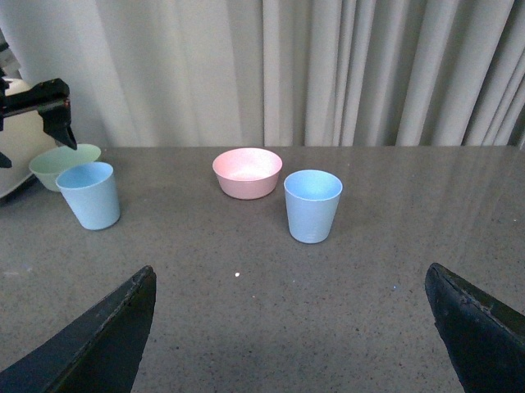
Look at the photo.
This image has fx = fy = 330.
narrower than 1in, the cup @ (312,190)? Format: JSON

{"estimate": false}

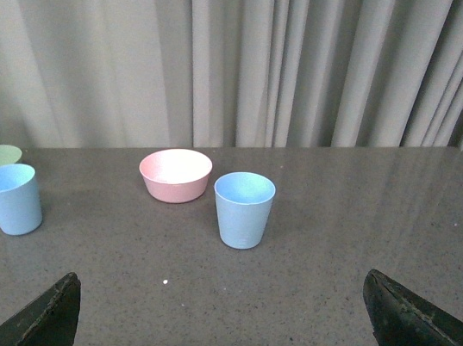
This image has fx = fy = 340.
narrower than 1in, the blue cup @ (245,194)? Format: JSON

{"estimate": false}

